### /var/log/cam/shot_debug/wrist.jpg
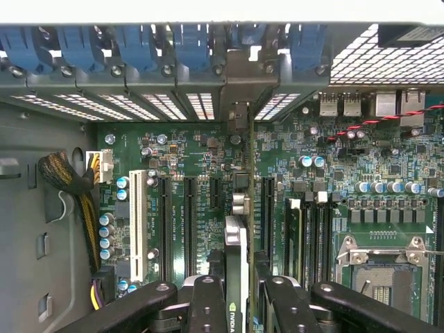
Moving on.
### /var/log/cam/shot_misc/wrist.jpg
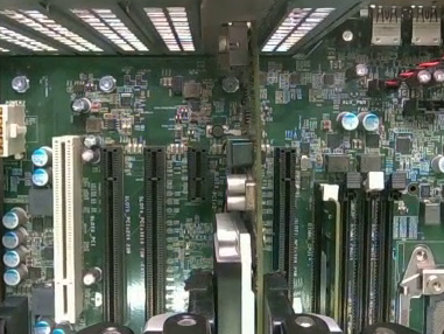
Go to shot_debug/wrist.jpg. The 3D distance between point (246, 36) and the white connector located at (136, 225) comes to 161 mm.
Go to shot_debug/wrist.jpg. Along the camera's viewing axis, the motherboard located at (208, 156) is 220 mm out.
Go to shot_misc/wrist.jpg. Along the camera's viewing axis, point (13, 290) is 223 mm out.
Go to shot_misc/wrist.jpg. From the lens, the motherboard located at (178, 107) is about 218 mm away.
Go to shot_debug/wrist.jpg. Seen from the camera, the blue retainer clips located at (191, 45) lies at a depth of 96 mm.
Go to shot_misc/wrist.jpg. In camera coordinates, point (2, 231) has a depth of 219 mm.
